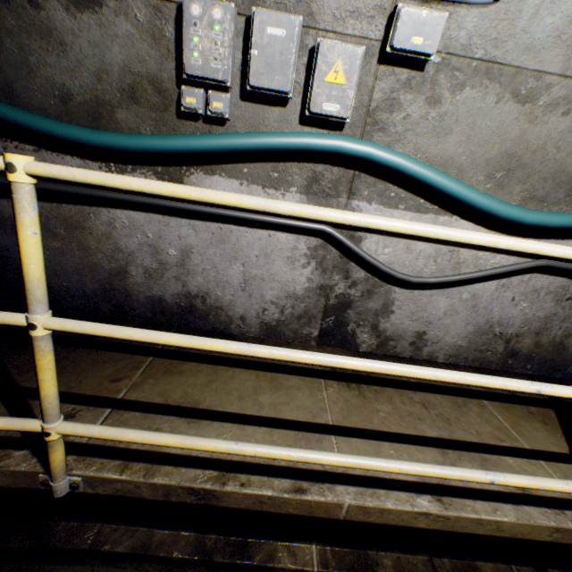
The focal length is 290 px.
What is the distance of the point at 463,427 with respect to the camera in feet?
6.13

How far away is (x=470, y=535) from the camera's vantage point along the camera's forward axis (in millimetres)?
1695

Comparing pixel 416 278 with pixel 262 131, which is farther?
pixel 416 278

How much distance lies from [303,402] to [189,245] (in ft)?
4.85

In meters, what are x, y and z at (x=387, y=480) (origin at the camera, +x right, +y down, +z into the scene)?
(0.50, 0.97, 1.42)

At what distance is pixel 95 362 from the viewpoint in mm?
1922

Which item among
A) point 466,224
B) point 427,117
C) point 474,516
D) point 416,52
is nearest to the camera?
point 474,516

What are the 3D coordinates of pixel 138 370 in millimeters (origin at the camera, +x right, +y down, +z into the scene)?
(-983, 565, 1913)

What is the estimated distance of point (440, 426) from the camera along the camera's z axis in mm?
1842

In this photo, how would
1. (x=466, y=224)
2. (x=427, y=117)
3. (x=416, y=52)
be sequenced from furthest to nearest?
(x=466, y=224) → (x=427, y=117) → (x=416, y=52)

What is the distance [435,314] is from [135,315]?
262 cm

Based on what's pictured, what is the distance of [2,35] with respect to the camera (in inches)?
69.7

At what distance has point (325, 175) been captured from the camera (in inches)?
83.8

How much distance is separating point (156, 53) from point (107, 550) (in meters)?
2.96

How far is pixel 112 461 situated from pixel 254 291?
1.46 meters

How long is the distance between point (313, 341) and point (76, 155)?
233cm

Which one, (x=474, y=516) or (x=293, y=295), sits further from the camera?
(x=293, y=295)

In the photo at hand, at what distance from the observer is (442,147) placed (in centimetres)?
205

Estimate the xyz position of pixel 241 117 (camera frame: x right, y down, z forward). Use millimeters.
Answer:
(-308, -1175, 1994)

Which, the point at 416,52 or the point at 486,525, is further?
the point at 416,52

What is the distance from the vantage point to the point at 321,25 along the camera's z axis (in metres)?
1.76

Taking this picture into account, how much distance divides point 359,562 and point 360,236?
2.11 m

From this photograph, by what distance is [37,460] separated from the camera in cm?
125
